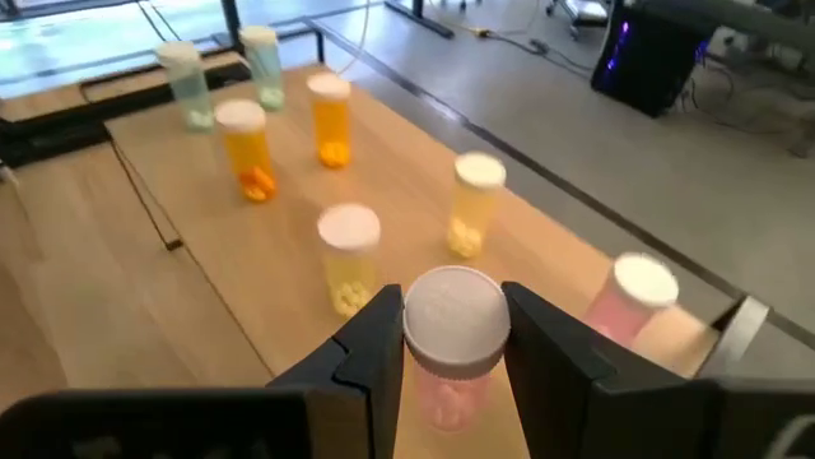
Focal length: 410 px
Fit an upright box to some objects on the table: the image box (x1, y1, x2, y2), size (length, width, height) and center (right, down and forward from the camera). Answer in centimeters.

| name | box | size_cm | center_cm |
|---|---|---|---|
| yellow pill bottle | [447, 152, 506, 259] | [2.5, 2.2, 6.6] | [3.4, -0.7, 23.5] |

